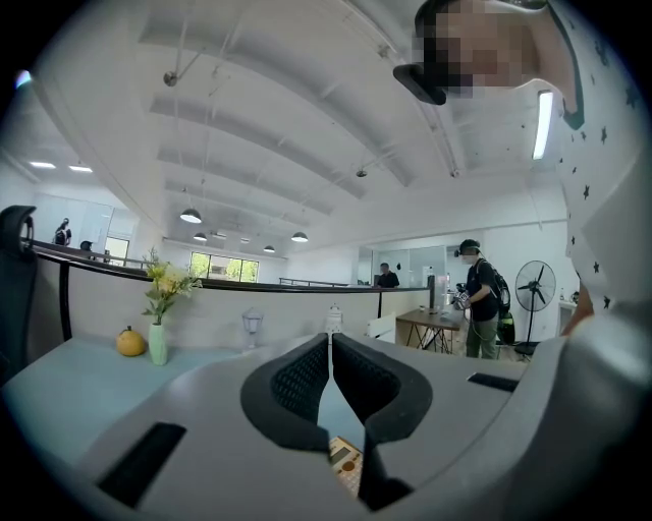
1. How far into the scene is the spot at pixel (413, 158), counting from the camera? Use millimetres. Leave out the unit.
2582
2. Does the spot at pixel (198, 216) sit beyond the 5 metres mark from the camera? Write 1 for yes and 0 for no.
0
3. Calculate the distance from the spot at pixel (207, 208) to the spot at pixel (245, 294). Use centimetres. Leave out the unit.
565.5
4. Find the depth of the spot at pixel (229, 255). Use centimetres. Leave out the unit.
437.5
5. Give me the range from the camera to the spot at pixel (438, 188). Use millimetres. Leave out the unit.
2920
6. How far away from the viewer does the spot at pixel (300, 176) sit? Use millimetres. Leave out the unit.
3629
